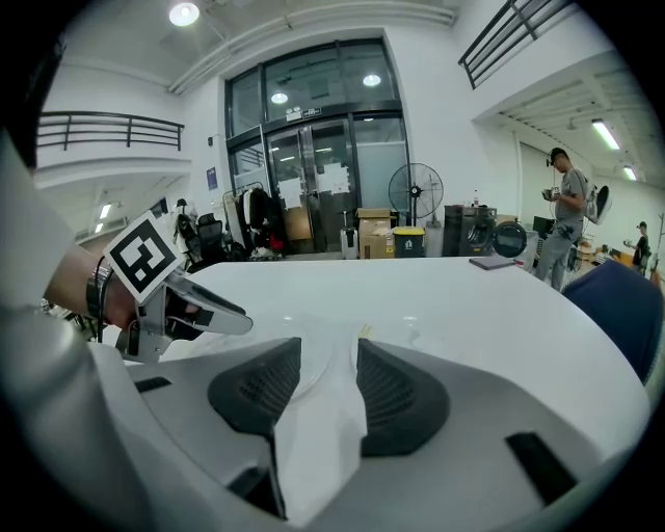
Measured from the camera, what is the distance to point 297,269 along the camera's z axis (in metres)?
0.48

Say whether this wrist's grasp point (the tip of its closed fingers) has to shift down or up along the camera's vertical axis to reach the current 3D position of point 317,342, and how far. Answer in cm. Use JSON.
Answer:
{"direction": "down", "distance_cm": 6.0}

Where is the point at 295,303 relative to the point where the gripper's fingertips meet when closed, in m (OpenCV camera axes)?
(-0.065, 0.031, 0.204)

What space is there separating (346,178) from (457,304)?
2.84 meters

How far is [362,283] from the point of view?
1.176ft

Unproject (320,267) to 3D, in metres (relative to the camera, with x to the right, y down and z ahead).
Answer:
(-0.031, 0.015, 0.477)

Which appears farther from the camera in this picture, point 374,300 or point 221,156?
point 221,156

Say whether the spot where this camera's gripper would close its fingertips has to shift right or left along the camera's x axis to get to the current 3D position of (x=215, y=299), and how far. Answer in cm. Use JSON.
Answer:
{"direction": "left", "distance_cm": 17.2}

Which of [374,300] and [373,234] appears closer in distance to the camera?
[374,300]

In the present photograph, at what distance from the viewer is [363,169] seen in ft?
8.27

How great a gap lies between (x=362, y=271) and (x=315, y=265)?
15.7cm

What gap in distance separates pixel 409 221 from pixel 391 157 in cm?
121.7

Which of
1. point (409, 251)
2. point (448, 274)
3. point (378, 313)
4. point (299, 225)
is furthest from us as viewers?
point (299, 225)

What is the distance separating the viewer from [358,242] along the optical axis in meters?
2.22

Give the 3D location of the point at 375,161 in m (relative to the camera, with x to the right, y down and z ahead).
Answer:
(0.790, -1.781, 2.430)

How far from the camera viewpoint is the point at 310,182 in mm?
2715

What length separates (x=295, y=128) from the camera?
235.1 cm

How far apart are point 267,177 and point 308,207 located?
1.02m

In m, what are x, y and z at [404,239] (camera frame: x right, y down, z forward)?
(0.954, -0.299, 1.904)

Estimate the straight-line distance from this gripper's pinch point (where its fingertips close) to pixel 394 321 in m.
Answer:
0.16

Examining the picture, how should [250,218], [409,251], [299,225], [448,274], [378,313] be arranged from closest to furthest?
[378,313] → [448,274] → [409,251] → [250,218] → [299,225]

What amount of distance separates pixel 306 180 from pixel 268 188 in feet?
2.53

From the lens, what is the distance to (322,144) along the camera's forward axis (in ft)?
7.97

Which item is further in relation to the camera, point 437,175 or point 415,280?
point 437,175

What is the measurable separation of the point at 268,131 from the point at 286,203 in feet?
4.88

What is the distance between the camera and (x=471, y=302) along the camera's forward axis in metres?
0.23

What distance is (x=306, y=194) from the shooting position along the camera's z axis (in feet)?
9.24
